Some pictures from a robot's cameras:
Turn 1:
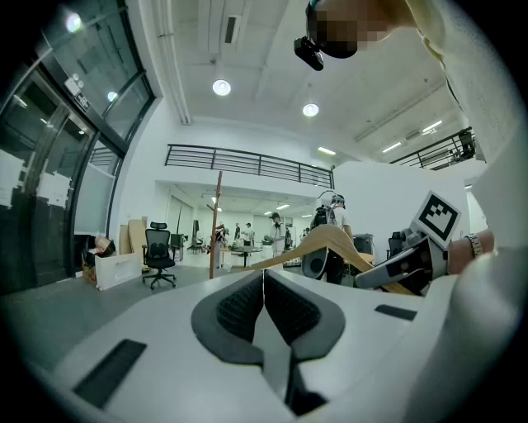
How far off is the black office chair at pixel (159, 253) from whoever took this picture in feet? 6.7
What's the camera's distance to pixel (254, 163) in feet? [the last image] 13.8
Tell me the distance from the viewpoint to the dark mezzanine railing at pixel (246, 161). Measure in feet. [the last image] 13.6
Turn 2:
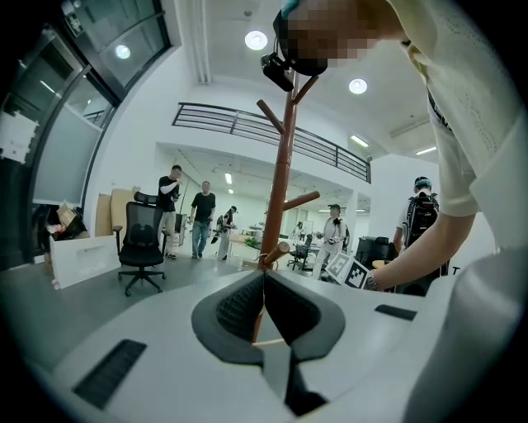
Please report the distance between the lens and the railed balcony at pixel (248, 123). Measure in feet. 9.6
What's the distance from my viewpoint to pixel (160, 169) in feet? 8.3
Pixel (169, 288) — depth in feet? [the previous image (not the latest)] 5.7
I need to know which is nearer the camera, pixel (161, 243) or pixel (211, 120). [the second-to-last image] pixel (161, 243)
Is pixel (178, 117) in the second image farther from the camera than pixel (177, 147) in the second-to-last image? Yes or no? no
